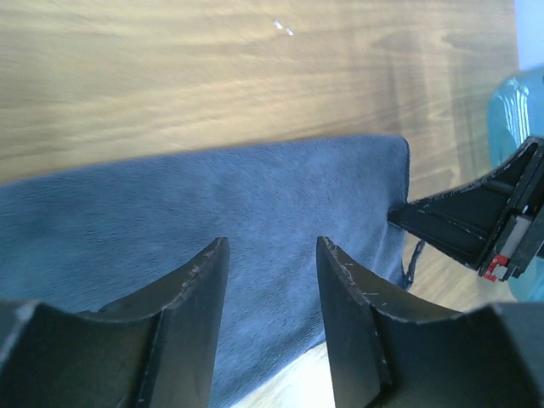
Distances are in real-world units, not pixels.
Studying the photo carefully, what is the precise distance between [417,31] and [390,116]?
0.343 ft

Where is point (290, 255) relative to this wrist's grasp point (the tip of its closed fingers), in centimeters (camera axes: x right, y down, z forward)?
(1.3, 1.9, 7.6)

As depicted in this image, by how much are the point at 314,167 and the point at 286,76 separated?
6.5 cm

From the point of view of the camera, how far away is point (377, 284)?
3.56 inches

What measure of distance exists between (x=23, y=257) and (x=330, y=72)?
8.80 inches

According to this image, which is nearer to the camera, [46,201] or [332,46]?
[46,201]

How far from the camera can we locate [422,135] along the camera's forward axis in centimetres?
33.4

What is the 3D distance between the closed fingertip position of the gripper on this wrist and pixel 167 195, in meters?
0.063

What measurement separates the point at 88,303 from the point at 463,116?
1.383 ft

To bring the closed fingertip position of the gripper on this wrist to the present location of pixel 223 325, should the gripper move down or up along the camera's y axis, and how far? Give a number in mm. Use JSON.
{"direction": "down", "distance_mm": 55}

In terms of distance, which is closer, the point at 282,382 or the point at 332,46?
the point at 282,382

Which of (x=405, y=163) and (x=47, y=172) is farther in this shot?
(x=405, y=163)

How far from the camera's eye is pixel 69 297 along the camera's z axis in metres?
0.146

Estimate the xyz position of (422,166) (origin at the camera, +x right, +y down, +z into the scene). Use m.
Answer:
(0.150, -0.036, 0.334)

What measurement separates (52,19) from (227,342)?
185mm

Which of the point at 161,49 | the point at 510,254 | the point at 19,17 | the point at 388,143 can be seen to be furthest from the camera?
the point at 388,143

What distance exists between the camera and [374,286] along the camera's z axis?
8.9 cm

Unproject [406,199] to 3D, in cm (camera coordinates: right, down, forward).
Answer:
(12.5, -0.2, 31.1)

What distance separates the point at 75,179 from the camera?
148mm

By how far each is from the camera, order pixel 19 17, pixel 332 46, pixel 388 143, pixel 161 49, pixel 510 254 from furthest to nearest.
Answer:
1. pixel 388 143
2. pixel 332 46
3. pixel 510 254
4. pixel 161 49
5. pixel 19 17

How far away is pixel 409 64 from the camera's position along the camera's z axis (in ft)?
1.049

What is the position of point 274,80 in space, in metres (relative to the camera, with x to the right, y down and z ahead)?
(0.000, -0.080, 0.219)

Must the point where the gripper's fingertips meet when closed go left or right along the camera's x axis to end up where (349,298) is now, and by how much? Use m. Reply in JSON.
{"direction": "right", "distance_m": 0.021}

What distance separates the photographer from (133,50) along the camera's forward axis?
165 mm

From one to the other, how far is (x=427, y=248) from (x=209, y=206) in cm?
25.5

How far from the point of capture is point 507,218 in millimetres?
217

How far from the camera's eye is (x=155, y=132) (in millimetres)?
172
